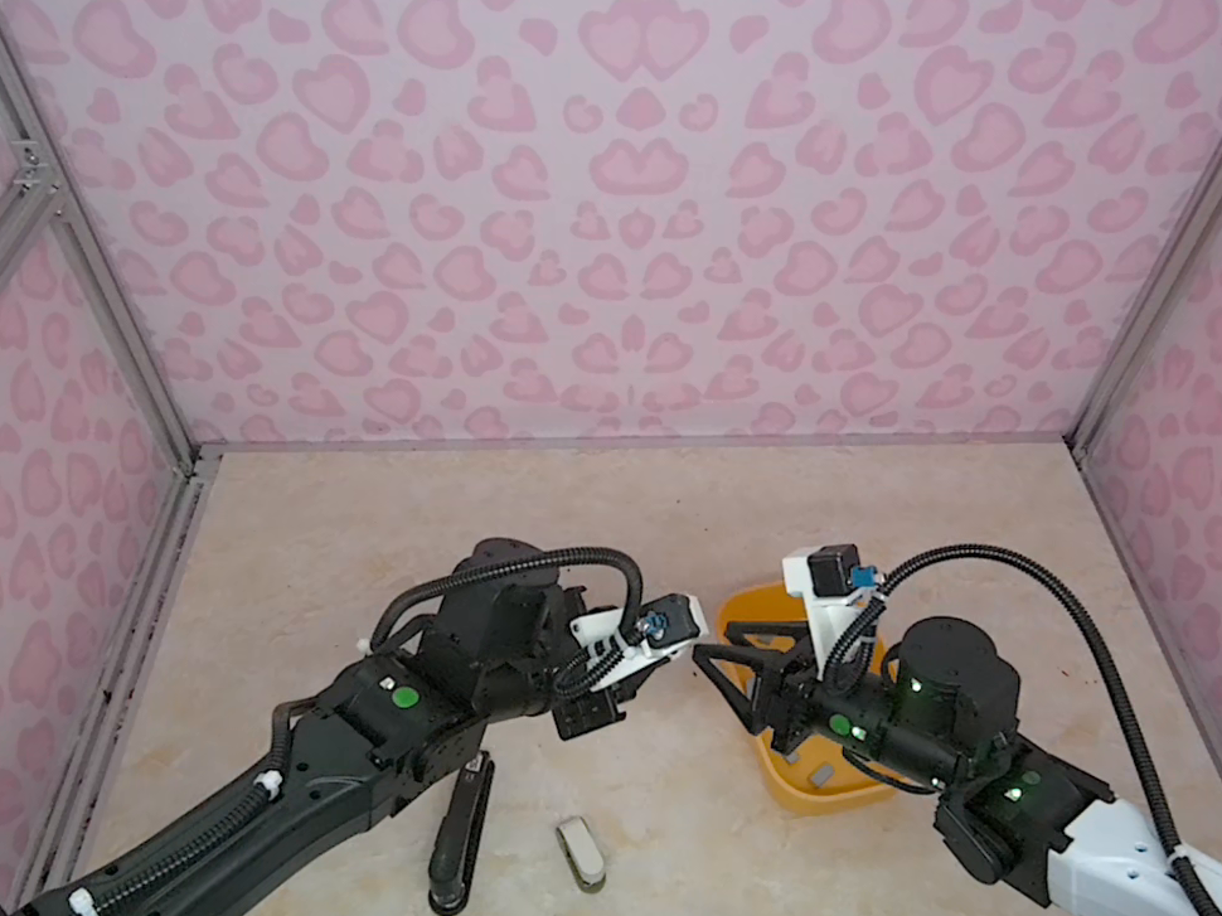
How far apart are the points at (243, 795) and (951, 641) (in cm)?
42.9
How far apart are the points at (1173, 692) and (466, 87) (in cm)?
97.3
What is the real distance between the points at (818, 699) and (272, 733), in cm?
37.1
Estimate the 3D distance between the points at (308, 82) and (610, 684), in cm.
66.5
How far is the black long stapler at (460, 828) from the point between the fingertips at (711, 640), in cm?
30.8
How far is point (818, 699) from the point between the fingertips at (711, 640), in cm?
10.9
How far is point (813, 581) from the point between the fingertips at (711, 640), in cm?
12.0
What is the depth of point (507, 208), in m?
1.019
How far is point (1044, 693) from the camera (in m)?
1.000
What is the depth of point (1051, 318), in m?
1.129
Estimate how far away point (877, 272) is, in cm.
108.3
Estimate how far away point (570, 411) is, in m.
1.236
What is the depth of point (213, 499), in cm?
119.5
